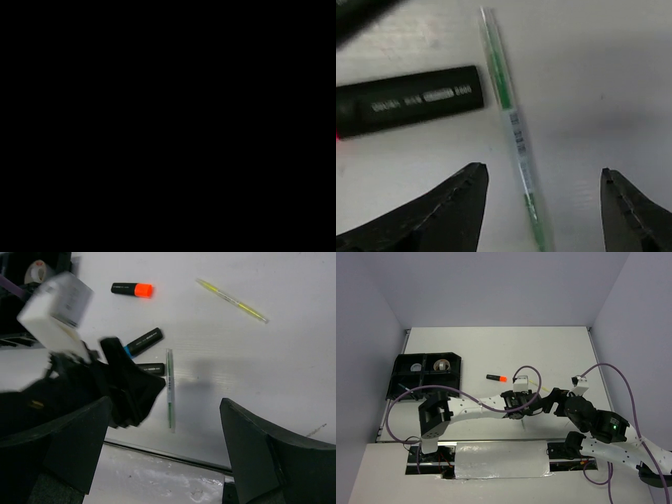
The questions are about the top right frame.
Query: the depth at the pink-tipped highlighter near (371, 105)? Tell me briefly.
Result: Around 20.0 centimeters.
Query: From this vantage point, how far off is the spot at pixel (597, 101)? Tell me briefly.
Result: Looks like 21.9 centimeters.
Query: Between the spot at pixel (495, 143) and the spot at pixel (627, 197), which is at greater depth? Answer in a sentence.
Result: I'd go with the spot at pixel (495, 143).
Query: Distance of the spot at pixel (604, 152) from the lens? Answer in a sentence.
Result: It's about 22.5 centimeters away.
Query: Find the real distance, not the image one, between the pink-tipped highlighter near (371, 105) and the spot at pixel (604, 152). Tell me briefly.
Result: approx 12.6 centimeters
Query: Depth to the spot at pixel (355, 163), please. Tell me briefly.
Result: 22.0 centimeters or so.
